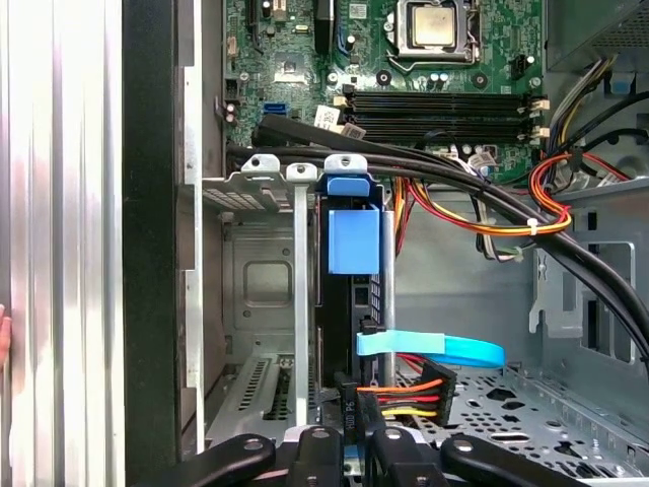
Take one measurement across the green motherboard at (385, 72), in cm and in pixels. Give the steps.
Actual span ≈ 24.4 cm
Edges: (226, 72), (542, 72)
Span in pixels = 542 - 226 = 316 px
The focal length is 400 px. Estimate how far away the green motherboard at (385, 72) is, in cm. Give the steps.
Distance from the camera = focal length × actual span / span in pixels = 400 × 24.4 / 316 = 30.9 cm
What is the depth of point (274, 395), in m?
0.23
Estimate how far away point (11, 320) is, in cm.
31.0
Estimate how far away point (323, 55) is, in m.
0.30
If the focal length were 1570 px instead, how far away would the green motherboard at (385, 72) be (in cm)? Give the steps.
Distance from the camera = focal length × actual span / span in pixels = 1570 × 24.4 / 316 = 121.2 cm
